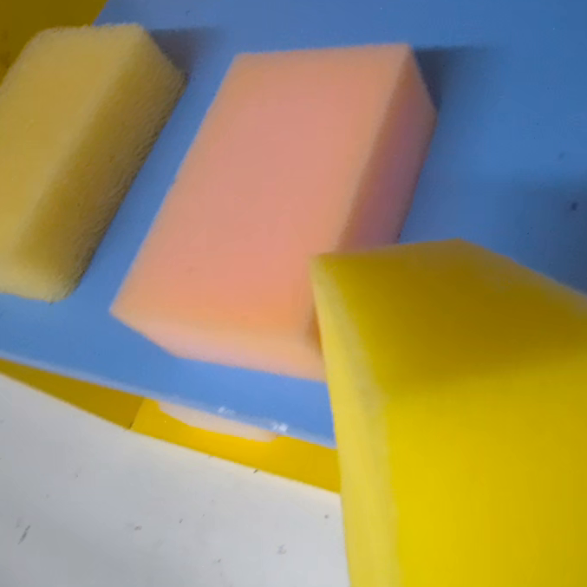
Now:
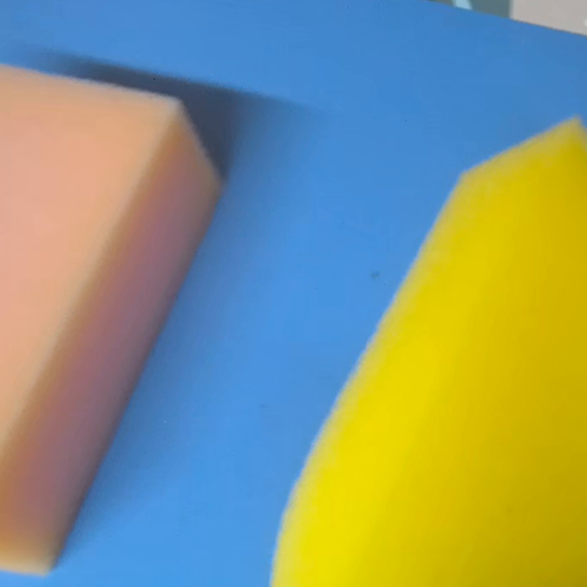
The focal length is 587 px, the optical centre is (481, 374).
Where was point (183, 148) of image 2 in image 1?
[413, 79]
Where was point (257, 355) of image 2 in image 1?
[476, 227]
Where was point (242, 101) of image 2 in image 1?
[444, 54]
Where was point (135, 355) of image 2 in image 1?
[392, 235]
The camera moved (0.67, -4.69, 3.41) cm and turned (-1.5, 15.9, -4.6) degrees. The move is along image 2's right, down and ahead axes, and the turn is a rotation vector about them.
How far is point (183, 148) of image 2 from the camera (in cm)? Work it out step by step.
In image 1: (413, 79)
Lens distortion: small, but non-square pixels can throw off triangulation
Depth by eye: about 14.3 cm
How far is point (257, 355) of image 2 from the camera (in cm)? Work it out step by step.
In image 1: (476, 227)
Lens distortion: small, but non-square pixels can throw off triangulation
Depth by eye: about 14.6 cm
